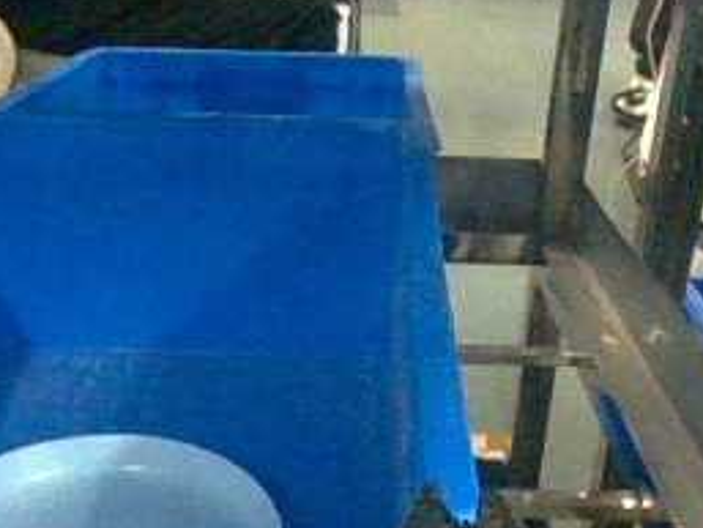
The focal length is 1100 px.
[request] I'm trying to figure out if point (326, 83) or point (99, 507) is closer to the camera. Which? Tell me briefly.
[reply] Point (99, 507), by the look of it.
[request] In this picture, how far from the camera is the tray at (77, 521)? Use cm. Tell me briefly.
[reply] 56.4 cm from the camera.
[request] How far off is point (129, 365) from whoever took this picture? Use cm. Tell me briefly.
[reply] Around 70.0 cm.
[request] Give the depth of point (411, 261) relative to the camera. Use cm. Tell me briefly.
[reply] It's roughly 47.7 cm from the lens.
[request] From where this photo was taken, how far away is point (236, 430)? Use cm. Tell me briefly.
[reply] Somewhere near 64.3 cm.
[request] Which of these is closer to the viewer: point (110, 515) or point (578, 157)? Tell me briefly.
[reply] Looks like point (110, 515).
